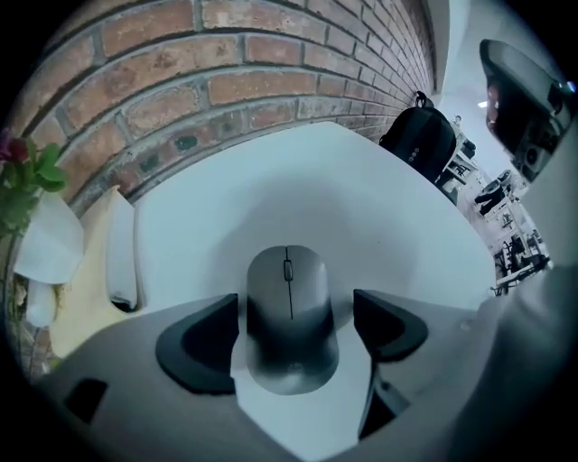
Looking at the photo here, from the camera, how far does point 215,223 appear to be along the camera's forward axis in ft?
0.438

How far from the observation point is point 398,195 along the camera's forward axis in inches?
7.20

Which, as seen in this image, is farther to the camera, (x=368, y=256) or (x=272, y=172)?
(x=272, y=172)

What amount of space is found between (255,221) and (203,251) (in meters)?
0.059

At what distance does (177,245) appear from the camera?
0.382ft

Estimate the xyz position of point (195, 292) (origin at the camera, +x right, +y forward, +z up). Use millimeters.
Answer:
(-84, 97, -55)

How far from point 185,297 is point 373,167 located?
319 millimetres

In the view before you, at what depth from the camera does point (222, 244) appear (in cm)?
12.2

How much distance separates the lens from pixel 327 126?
0.296 meters

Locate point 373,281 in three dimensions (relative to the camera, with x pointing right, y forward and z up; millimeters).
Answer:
(77, 115, -51)

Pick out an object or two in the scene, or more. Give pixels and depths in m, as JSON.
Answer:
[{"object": "table", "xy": [360, 208], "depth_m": 0.159}, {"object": "mouse", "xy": [290, 285], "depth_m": 0.093}]

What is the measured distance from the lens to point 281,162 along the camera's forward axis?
0.637 feet

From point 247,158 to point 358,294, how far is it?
0.226m

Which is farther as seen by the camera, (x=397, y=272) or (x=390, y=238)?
(x=390, y=238)

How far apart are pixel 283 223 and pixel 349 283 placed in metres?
0.086

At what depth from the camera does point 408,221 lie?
0.157 m

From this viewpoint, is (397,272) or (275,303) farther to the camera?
(397,272)

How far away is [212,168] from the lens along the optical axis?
7.09 inches
